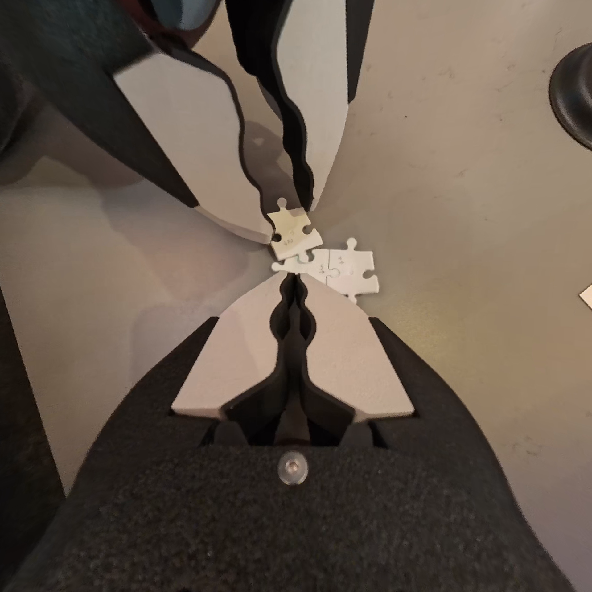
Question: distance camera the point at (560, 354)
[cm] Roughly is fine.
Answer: 14

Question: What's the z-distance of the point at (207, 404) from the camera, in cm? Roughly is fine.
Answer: 6

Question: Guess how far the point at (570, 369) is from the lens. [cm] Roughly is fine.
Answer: 14

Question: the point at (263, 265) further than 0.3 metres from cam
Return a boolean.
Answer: False

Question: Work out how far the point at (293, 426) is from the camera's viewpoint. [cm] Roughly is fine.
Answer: 14

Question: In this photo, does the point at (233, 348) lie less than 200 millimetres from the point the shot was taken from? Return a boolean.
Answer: True

